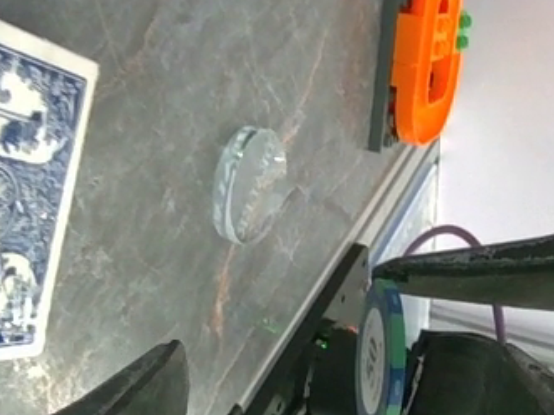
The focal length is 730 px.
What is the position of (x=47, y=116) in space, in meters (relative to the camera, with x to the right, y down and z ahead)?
(-0.062, -0.025, 0.208)

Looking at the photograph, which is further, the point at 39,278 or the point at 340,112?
the point at 340,112

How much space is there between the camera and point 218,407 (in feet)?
1.26

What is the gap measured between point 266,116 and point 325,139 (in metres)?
0.08

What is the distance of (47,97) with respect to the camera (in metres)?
0.21

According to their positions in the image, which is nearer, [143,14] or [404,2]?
[143,14]

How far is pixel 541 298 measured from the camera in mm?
183

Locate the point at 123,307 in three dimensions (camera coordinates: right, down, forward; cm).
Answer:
(-6.0, 4.0, 28.9)

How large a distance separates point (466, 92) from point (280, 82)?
1.047 feet

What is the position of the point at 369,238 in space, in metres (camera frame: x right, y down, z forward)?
(0.073, 0.025, 0.566)

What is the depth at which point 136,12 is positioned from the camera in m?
0.26

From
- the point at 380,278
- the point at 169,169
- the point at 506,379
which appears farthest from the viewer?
the point at 169,169

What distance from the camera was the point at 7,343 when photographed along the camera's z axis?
20.9cm

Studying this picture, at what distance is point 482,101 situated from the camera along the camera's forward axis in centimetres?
64.0

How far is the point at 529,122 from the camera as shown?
629 millimetres

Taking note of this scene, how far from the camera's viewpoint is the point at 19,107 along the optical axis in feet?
0.65

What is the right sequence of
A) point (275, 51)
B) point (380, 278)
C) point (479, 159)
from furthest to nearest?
point (479, 159) > point (275, 51) > point (380, 278)

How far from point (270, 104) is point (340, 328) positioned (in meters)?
0.18

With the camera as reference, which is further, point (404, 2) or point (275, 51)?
point (404, 2)

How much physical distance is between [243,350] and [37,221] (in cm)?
20.8

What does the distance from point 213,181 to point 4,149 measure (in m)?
0.14

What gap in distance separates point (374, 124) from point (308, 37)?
5.24 inches

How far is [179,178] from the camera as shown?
1.009ft
